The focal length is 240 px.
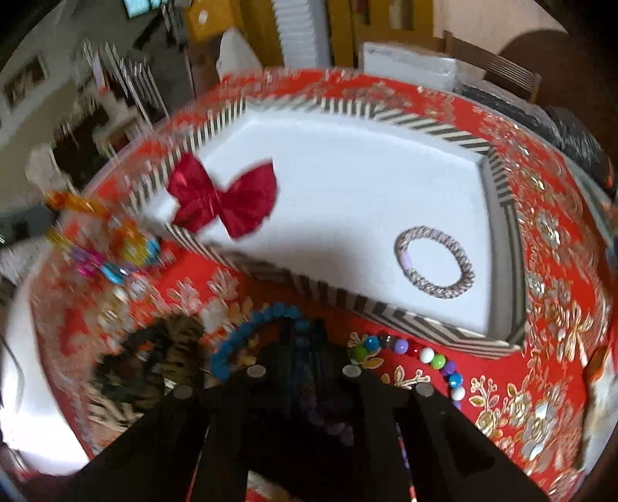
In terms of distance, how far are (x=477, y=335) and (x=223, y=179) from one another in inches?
9.96

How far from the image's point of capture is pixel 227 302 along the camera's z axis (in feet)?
0.526

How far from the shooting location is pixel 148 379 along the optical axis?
11.1 cm

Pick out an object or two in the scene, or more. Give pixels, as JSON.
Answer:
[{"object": "blue bead bracelet", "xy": [240, 344]}, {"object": "counter", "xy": [502, 371]}]

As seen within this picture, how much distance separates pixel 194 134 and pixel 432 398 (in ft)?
1.007

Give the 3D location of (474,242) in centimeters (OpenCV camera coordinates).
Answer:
(14.5, -1.8, 15.5)

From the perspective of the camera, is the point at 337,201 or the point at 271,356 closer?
the point at 271,356

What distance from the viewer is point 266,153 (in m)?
0.242

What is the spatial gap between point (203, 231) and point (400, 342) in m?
0.175

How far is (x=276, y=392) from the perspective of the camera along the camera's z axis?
72 mm

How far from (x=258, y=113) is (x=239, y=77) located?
0.363 metres

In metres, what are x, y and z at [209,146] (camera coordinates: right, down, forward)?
(-0.110, -0.147, 0.253)

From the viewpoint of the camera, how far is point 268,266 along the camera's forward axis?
13.0 centimetres

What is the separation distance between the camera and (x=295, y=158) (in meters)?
0.230

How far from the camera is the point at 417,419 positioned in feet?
0.179

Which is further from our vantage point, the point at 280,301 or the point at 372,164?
the point at 372,164

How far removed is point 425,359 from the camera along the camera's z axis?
0.385 ft
